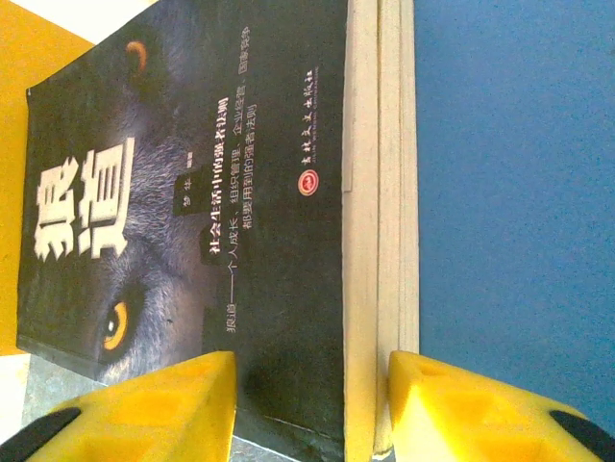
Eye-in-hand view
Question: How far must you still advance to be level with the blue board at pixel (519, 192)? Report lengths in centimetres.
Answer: Estimated 2.9 centimetres.

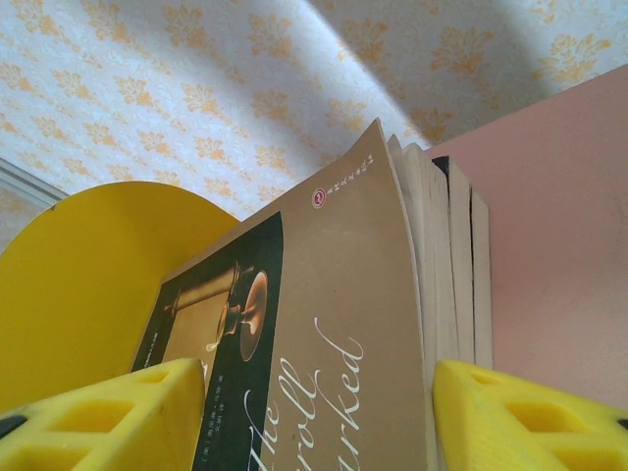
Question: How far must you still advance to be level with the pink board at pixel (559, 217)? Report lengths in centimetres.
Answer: Estimated 6.4 centimetres.

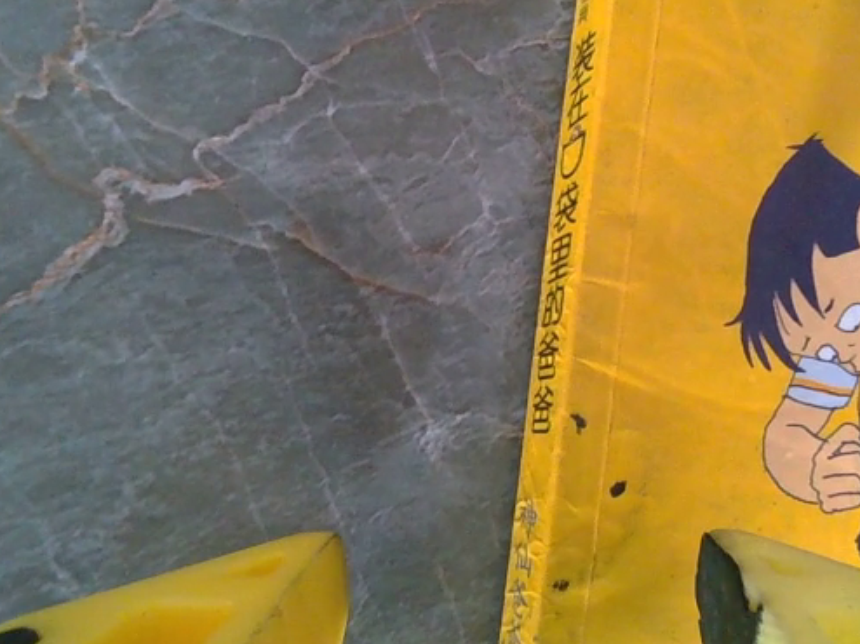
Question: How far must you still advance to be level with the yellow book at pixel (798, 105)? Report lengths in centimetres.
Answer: Estimated 4.1 centimetres.

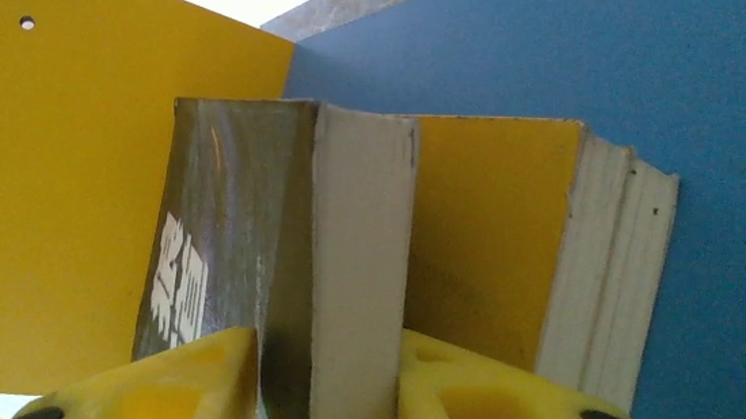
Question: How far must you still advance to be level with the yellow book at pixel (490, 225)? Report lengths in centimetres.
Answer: Estimated 1.2 centimetres.

